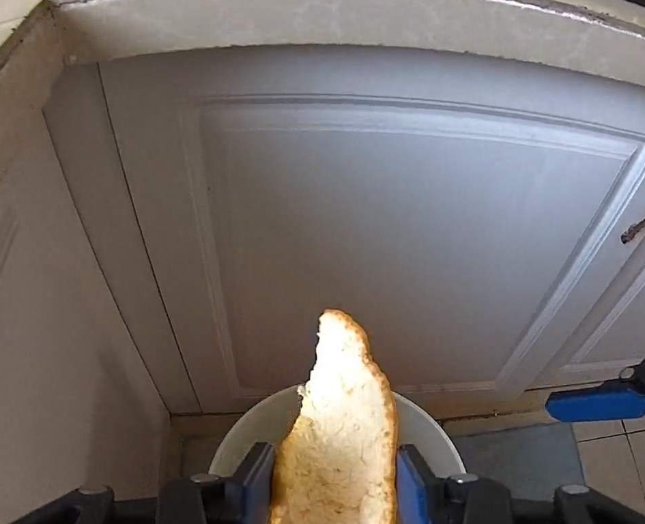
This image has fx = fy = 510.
Question: What's the depth to the spot at pixel <65, 522>?
Answer: 77 millimeters

Question: Would you say the spot at pixel <203, 434> is behind the spot at pixel <126, 366>, depth-wise, from the camera's view?
Answer: Yes

Question: The spot at pixel <115, 297> farther than the spot at pixel <291, 23> by?
Answer: 281 millimeters

Question: Find the distance between the spot at pixel <291, 23> and the spot at pixel <126, 366>.
Answer: 485 millimeters

Question: Depth reading at the spot at pixel <333, 227>?
Answer: 515 millimeters

